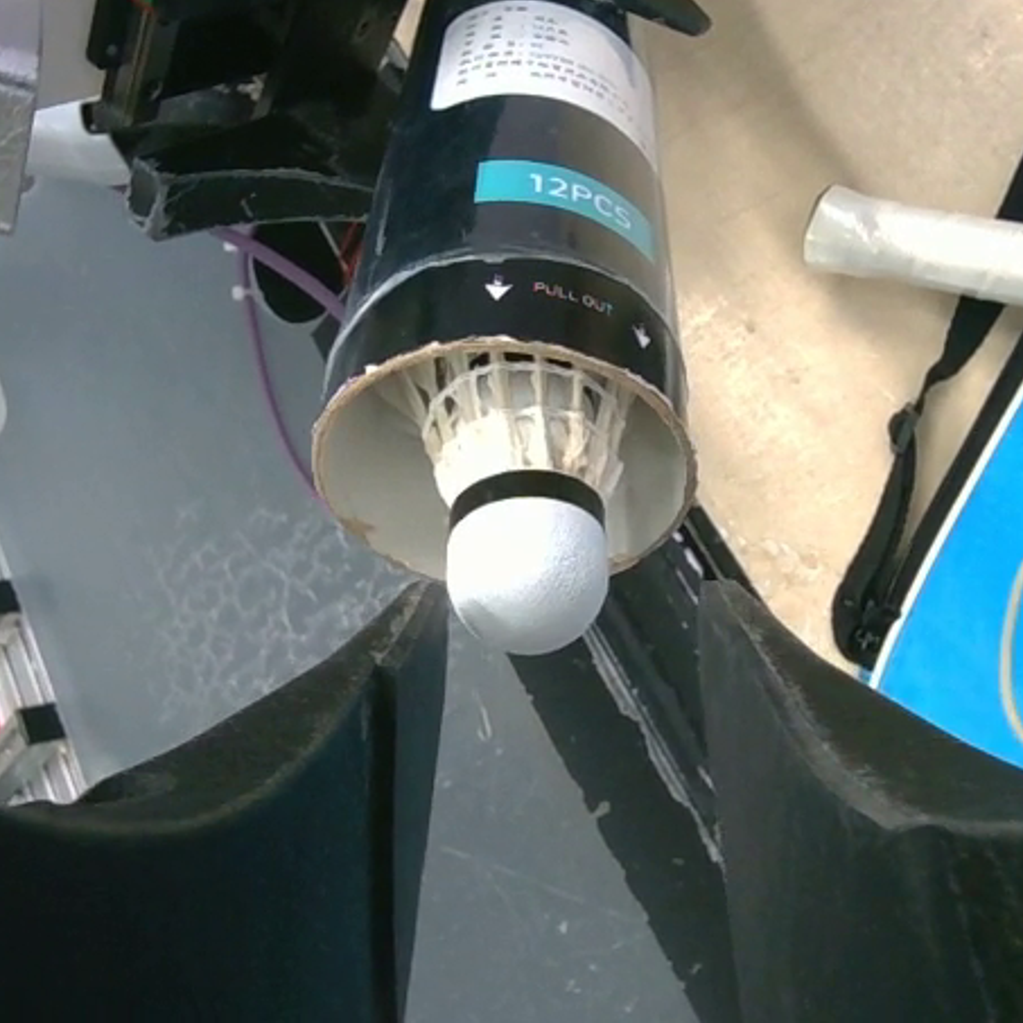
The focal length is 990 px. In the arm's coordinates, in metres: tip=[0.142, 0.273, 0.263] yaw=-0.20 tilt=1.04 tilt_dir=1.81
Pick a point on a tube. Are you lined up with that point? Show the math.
Tube: at (525, 188)
Spot straight below the gripper: (573, 597)
Gap right in the image ≈ -0.020 m
Gap up in the image ≈ 0.070 m
Image right, in the arm's axes = (cos(yaw), sin(yaw)) = (cos(-0.20), sin(-0.20)) = (0.980, -0.199)
Image up, in the arm's axes = (-sin(yaw), cos(yaw)) = (0.199, 0.980)
Move = gap right · image right + gap up · image up = -0.020 · (0.980, -0.199) + 0.070 · (0.199, 0.980) = (-0.006, 0.073) m
Goal = tip + move = (0.142, 0.273) + (-0.006, 0.073) = (0.136, 0.346) m
Length of the move = √((-0.006)² + 0.073²) = 0.073 m
Lined up (within 0.02 m)? 0.073 ≥ 0.02, so no
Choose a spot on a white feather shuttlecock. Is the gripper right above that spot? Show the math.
White feather shuttlecock: at (525, 547)
Spot straight below the gripper: (573, 597)
Gap right in the image ≈ -0.006 m
Gap up in the image ≈ 0.008 m
Image right, in the arm's axes = (cos(yaw), sin(yaw)) = (cos(-0.20), sin(-0.20)) = (0.980, -0.199)
Image up, in the arm's axes = (-sin(yaw), cos(yaw)) = (0.199, 0.980)
Move = gap right · image right + gap up · image up = -0.006 · (0.980, -0.199) + 0.008 · (0.199, 0.980) = (-0.004, 0.009) m
Goal = tip + move = (0.142, 0.273) + (-0.004, 0.009) = (0.138, 0.282) m
Length of the move = √((-0.004)² + 0.009²) = 0.010 m
Lined up (within 0.02 m)? 0.010 < 0.02, so yes
